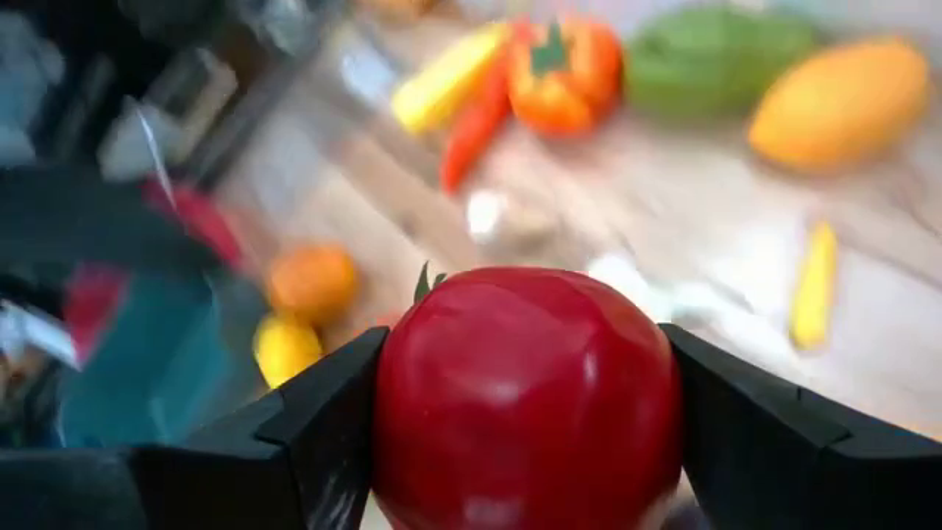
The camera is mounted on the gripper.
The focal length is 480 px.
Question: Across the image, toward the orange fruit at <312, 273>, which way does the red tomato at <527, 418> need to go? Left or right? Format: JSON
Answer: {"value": "left"}

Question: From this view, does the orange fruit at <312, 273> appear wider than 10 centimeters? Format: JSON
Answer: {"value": false}

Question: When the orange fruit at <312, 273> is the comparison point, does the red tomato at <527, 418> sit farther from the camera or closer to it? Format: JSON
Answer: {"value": "closer"}

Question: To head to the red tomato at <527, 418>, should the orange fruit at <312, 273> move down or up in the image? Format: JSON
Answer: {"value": "down"}

